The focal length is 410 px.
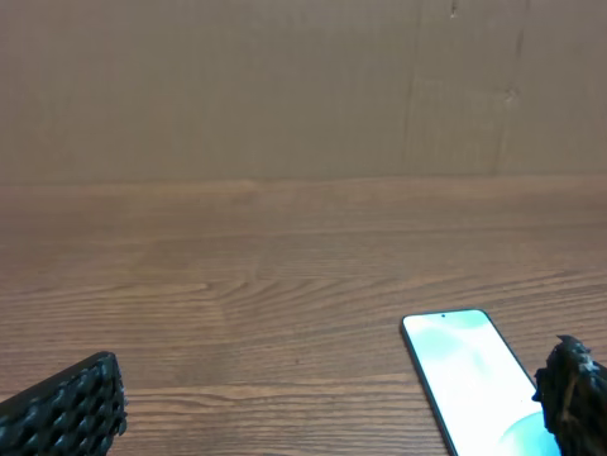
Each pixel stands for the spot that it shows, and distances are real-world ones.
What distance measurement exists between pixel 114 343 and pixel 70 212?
0.28 metres

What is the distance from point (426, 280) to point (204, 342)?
0.708 ft

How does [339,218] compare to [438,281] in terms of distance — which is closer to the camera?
[438,281]

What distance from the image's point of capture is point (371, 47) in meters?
0.54

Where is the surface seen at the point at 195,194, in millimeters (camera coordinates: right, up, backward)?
(-151, 47, -585)

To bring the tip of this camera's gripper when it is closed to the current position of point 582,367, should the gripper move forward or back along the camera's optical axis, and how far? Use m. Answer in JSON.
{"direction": "back", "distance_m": 0.018}

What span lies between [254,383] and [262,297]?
9.9cm

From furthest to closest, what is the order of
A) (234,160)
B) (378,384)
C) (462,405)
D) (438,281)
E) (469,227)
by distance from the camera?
(234,160) → (469,227) → (438,281) → (378,384) → (462,405)

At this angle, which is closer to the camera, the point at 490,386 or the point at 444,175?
the point at 490,386

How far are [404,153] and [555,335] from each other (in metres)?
0.35

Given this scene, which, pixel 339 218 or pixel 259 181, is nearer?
pixel 339 218

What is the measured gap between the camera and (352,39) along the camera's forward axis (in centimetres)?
53.6

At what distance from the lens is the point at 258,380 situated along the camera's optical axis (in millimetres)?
301

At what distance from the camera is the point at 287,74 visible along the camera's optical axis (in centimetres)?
55.6

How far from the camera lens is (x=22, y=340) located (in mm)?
345

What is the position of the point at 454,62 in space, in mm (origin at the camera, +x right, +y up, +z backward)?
(206, 225, -549)

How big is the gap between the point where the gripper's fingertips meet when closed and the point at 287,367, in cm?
22.8

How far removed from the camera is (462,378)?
29.1 centimetres

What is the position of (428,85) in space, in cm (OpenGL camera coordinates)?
(17.4, 19.8, -56.3)

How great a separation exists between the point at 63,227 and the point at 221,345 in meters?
0.30

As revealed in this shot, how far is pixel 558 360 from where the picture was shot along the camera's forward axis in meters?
0.09

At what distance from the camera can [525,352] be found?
31.5cm

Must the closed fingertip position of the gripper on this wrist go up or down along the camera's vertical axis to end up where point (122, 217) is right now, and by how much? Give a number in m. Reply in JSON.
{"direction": "up", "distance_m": 0.048}

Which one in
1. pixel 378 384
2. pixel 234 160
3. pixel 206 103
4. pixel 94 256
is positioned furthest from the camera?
pixel 234 160

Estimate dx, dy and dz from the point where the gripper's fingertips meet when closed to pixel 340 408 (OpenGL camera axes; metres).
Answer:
(0.022, -0.089, -0.183)

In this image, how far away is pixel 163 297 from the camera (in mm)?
389

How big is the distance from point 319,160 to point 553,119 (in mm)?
351
